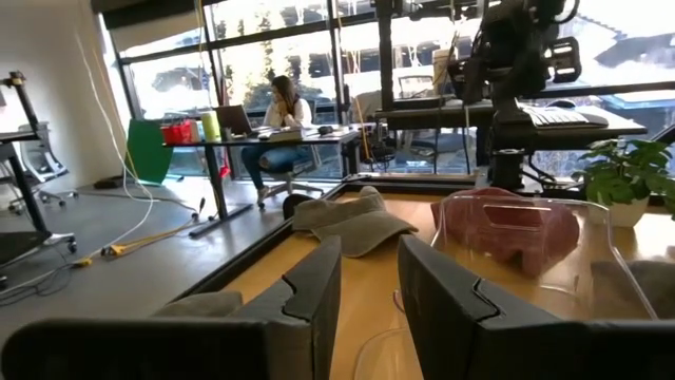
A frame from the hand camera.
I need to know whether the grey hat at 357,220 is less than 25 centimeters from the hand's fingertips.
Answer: Nope.
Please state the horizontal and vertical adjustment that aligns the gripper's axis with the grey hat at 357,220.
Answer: 1.5 centimeters right and 17.4 centimeters down.
